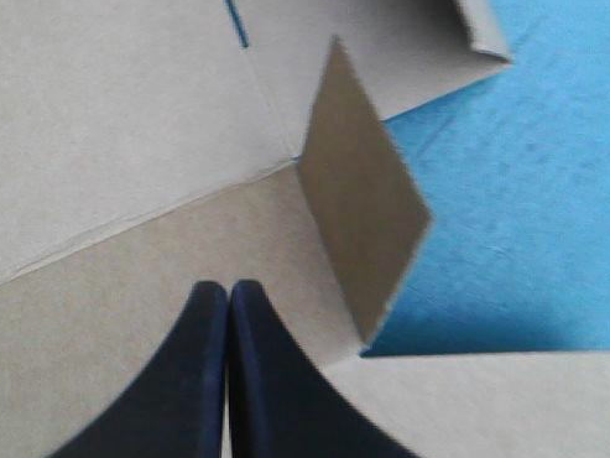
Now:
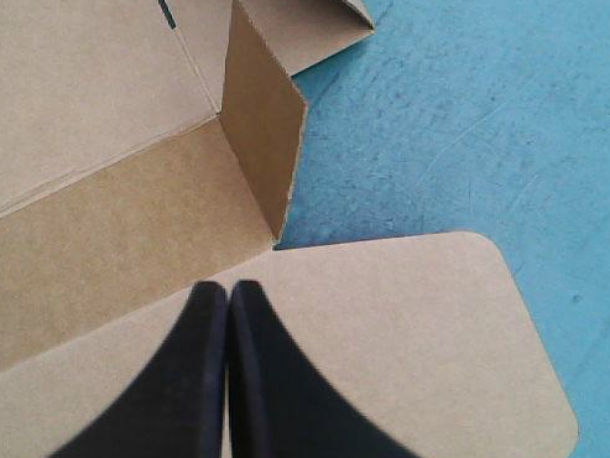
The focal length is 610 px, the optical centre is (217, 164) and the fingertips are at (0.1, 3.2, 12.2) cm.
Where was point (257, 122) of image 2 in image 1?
[352, 198]
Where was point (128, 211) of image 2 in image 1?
[180, 278]
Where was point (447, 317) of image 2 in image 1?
[575, 450]
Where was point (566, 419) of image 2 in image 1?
out of view
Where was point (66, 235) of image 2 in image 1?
[107, 302]
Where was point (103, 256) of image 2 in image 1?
[149, 336]
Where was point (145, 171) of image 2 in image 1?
[202, 227]
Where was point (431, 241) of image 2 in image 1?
[565, 361]
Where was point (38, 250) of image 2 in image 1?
[76, 318]
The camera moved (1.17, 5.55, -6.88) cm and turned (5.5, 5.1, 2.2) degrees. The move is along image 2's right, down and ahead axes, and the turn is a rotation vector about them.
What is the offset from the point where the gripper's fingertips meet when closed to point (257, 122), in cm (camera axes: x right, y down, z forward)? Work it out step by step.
Same point in image 1: (352, 198)
Lens distortion: small
With the camera's turn undone = (352, 198) rotated by (-5.5, -5.1, -2.2) degrees = (299, 252)
Shift in y = 252 - 122 = 130 px
Pixels from centre = 252 - 164 = 88 px
Depth = (focal length × move down - pixels from centre × move ahead) / shift = (610 × 5.55 - 88 × (-6.88)) / 130 = (3385.5 - (-605.44)) / 130 = 3990.94 / 130 = 30.7 cm
Right of the camera = (x - centre x) × depth / focal length = (257 - 217) × 30.7 / 610 = 2.0 cm
Down from the camera = (y - centre y) × depth / focal length = (122 - 164) × 30.7 / 610 = -2.1 cm
From the fingertips = (right, down, depth) - fingertips = (2.0, -2.1, 30.7) - (0.1, 3.2, 12.2) = (1.9, -5.3, 18.5) cm
Between the fingers? no
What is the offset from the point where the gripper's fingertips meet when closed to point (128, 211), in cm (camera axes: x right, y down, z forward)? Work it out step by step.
Same point in image 1: (180, 278)
Lens distortion: small
With the camera's turn undone = (180, 278) rotated by (-5.5, -5.1, -2.2) degrees = (129, 344)
Shift in y = 344 - 211 = 133 px
Pixels from centre = 344 - 164 = 180 px
Depth = (focal length × move down - pixels from centre × move ahead) / shift = (610 × 5.55 - 180 × (-6.88)) / 133 = (3385.5 - (-1238.4)) / 133 = 4623.9 / 133 = 34.8 cm
Right of the camera = (x - centre x) × depth / focal length = (128 - 217) × 34.8 / 610 = -5.1 cm
Down from the camera = (y - centre y) × depth / focal length = (211 - 164) × 34.8 / 610 = 2.7 cm
From the fingertips = (right, down, depth) - fingertips = (-5.1, 2.7, 34.8) - (0.1, 3.2, 12.2) = (-5.2, -0.5, 22.6) cm
Between the fingers? no
